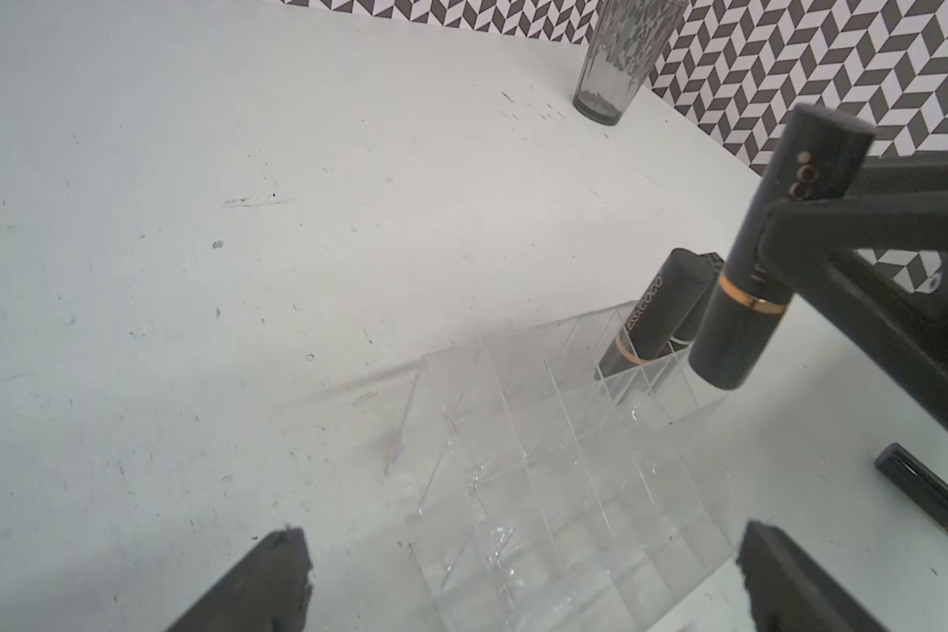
How far should the hand move laterally to line up with the glossy black lipstick tube located at [741, 322]? A rough figure will do. 7 cm to the right.
Along the approach direction, how far must the gripper still advance to reach the glossy black lipstick tube located at [741, 322]? A rough figure will do. 7 cm.
